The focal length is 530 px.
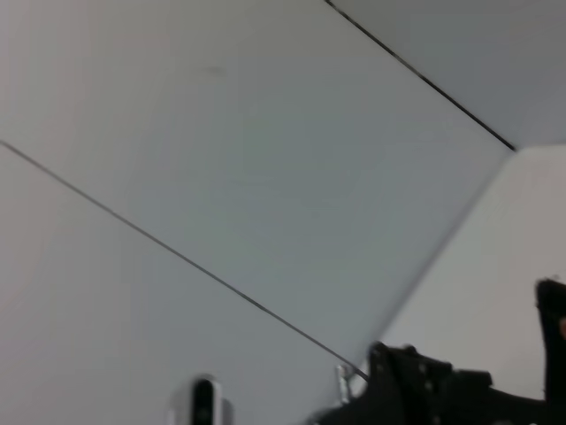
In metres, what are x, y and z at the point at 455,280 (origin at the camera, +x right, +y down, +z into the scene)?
(0.239, 0.095, 0.771)

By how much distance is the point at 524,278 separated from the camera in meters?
0.641

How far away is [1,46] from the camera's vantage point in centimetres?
64.4

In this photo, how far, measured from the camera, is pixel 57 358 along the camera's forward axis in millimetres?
686

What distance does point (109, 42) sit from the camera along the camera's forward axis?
66.8 centimetres

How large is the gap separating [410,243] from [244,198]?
254mm

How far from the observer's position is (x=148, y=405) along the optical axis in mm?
717

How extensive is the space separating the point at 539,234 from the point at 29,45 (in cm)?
66.3

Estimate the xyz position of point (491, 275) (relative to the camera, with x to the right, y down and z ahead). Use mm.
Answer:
(263, 81, 702)

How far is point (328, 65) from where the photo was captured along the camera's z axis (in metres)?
0.729

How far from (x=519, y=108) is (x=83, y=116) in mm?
549

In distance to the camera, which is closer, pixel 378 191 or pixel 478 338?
pixel 478 338

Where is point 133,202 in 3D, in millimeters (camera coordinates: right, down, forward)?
(-199, -15, 689)

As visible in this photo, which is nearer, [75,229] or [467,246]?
[75,229]

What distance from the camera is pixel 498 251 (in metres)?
0.723

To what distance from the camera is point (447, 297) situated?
2.495 ft

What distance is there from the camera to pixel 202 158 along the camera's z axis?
2.305 feet

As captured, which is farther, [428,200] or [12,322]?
[428,200]

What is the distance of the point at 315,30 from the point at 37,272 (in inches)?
18.64

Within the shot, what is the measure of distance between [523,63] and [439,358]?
0.367 metres

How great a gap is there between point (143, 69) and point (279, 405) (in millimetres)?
487
